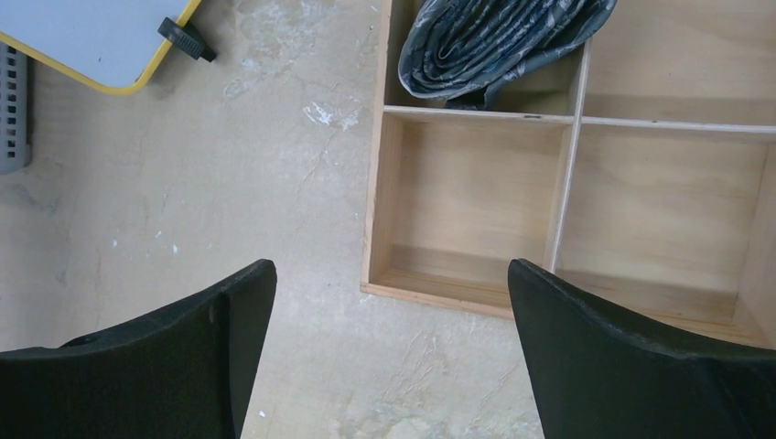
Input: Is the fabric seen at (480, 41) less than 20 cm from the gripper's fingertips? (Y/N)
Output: Y
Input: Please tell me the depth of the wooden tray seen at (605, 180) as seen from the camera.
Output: Its depth is about 24.7 cm.
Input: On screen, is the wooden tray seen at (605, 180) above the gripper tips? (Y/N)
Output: Y.
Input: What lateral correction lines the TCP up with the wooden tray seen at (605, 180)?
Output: Looks like 13.3 cm to the right.
